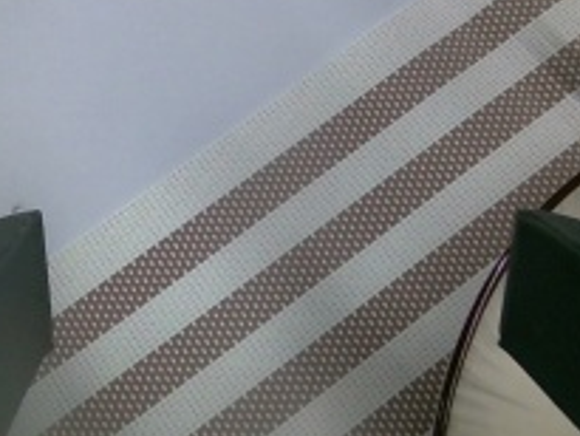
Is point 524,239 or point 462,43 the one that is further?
point 462,43

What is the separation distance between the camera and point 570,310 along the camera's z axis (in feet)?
0.285

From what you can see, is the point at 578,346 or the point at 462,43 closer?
the point at 578,346

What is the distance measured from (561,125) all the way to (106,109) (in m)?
0.128

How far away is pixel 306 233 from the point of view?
0.550ft

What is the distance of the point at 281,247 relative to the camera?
16.7cm

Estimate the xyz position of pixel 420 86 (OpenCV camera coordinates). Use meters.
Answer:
(0.036, -0.037, 0.177)

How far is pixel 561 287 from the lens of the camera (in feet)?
0.290

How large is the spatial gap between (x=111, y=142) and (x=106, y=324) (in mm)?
51

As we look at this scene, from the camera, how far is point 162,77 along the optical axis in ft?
0.573

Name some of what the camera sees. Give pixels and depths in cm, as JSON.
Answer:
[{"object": "striped placemat", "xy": [304, 239], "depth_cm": 16.7}]

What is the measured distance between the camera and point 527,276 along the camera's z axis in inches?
3.77

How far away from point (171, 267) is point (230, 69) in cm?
6.0

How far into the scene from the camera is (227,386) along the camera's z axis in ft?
0.521

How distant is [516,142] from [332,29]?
0.060 meters

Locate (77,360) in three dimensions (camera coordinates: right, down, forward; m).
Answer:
(-0.056, 0.038, 0.157)

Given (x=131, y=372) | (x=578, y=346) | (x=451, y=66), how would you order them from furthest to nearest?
(x=451, y=66)
(x=131, y=372)
(x=578, y=346)

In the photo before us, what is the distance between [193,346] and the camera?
16.0cm
